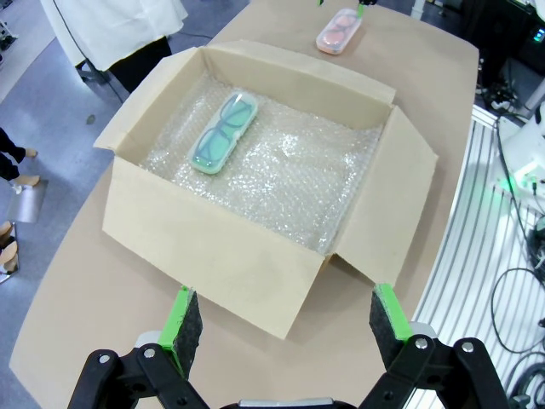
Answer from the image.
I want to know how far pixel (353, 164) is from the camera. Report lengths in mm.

Its depth is about 492 millimeters.

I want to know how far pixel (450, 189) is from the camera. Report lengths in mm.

Its depth is about 476 millimeters.

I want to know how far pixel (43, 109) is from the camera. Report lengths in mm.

Its depth is about 1886 millimeters.

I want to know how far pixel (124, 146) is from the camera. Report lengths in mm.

Its depth is about 453 millimeters.

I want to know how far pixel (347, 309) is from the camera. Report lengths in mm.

Its depth is about 423 millimeters.

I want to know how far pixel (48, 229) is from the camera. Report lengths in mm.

Its depth is about 1528 millimeters.

